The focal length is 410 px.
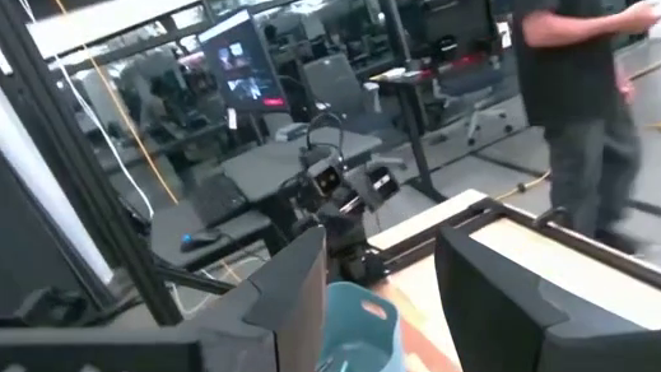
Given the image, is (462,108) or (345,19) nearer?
(345,19)

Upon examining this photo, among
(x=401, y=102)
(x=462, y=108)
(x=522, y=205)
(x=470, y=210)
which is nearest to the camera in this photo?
(x=470, y=210)

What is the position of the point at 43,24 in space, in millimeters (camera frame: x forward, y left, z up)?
(3229, 2224, 1252)

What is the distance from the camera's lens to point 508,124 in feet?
13.23

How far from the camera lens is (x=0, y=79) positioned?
10.709 feet

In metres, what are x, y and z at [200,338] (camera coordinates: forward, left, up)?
(0.036, 0.011, -0.013)

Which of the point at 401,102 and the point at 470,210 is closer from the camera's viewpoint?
the point at 470,210

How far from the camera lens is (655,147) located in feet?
9.02

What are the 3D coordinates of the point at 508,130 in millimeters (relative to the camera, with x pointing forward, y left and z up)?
(3889, -1714, 532)

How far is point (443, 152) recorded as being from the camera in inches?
152.98

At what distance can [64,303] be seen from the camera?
957mm

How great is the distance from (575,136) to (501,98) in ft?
9.74

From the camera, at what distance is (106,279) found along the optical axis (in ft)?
11.46

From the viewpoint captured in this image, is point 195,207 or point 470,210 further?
point 195,207

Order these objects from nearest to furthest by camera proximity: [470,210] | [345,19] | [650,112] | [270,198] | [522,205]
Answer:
[470,210], [270,198], [522,205], [650,112], [345,19]

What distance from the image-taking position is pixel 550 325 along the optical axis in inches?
2.30

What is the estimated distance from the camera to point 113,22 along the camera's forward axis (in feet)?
11.06

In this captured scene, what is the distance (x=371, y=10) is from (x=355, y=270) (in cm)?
356.9

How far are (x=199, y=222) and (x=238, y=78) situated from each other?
0.53 meters

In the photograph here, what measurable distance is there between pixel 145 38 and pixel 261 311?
3.98 metres

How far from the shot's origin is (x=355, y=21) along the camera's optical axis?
390.5 cm

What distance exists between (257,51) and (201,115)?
8.818ft
